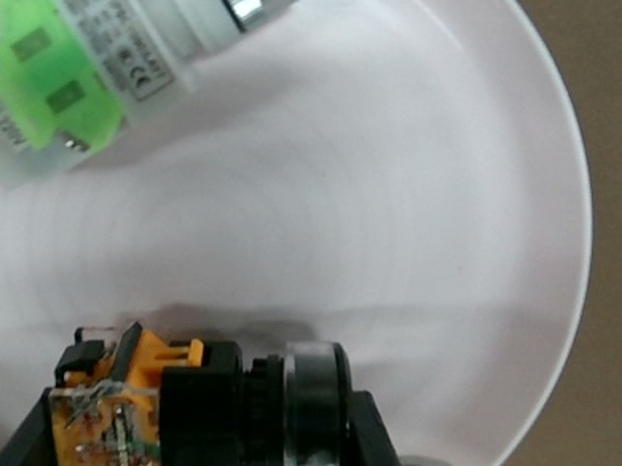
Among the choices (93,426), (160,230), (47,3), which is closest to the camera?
(47,3)

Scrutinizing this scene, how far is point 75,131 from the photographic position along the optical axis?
11.8 centimetres

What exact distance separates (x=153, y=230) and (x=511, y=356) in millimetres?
97

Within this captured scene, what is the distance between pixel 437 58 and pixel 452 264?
0.05 meters

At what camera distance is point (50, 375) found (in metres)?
0.17

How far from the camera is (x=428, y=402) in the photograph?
0.18m

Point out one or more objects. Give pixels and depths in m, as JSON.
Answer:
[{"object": "white plate", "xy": [452, 173], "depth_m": 0.158}, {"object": "tiny black-and-orange switch", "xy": [163, 428], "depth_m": 0.132}]

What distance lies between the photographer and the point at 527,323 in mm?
163

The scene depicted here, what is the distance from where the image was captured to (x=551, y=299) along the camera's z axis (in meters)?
0.16

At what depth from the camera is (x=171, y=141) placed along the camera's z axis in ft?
0.49

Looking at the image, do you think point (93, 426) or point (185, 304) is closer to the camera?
point (93, 426)

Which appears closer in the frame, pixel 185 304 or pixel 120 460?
pixel 120 460

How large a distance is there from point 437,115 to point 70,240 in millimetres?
97

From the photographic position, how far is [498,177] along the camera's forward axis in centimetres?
15.7

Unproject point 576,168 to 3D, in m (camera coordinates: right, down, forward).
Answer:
(0.059, -0.015, 0.144)

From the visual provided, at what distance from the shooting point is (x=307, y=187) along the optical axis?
0.16 meters

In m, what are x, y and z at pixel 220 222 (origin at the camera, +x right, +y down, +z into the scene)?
(-0.023, -0.003, 0.157)
